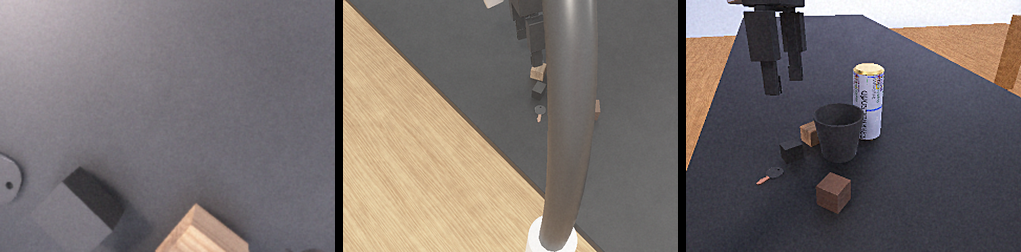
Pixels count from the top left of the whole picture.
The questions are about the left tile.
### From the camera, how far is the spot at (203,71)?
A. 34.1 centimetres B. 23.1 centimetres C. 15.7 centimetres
B.

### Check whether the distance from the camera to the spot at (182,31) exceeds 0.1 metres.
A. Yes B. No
A.

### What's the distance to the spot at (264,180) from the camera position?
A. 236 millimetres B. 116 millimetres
A.

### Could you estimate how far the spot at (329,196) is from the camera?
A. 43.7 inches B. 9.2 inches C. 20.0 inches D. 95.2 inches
B.

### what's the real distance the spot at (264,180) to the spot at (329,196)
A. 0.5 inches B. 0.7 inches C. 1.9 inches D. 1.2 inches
D.

